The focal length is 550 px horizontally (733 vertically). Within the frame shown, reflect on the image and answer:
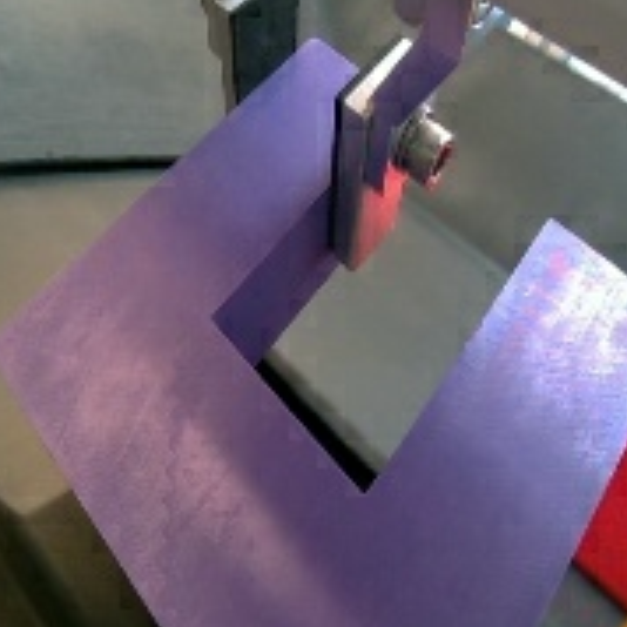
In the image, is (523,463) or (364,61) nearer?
(523,463)

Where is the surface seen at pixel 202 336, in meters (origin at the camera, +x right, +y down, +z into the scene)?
(-0.029, 0.005, 0.144)

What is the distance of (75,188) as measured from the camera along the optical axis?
281 mm

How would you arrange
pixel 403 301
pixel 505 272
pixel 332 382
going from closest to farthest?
pixel 332 382 → pixel 403 301 → pixel 505 272

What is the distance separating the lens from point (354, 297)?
34.3 cm

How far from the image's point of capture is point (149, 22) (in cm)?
35.1

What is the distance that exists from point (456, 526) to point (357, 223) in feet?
0.242

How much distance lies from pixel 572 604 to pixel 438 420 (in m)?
0.136

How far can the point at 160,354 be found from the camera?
5.56 inches

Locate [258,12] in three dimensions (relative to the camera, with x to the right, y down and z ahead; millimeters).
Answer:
(-17, -71, 171)

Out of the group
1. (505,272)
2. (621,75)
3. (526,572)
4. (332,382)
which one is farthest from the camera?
(505,272)

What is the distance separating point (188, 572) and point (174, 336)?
0.046m

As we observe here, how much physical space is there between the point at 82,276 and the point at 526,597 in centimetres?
12.6

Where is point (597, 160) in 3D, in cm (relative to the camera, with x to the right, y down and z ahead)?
(24.6, -10.0, 48.9)

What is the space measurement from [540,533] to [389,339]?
20.0 cm

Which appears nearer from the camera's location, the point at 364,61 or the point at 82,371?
the point at 82,371

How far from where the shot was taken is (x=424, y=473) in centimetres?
13.0

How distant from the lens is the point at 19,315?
14.5 cm

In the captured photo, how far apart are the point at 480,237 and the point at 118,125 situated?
353 mm

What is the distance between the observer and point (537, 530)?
12.6 centimetres

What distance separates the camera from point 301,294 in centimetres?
18.5

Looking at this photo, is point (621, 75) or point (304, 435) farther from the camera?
point (304, 435)

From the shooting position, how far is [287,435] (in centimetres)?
13.4
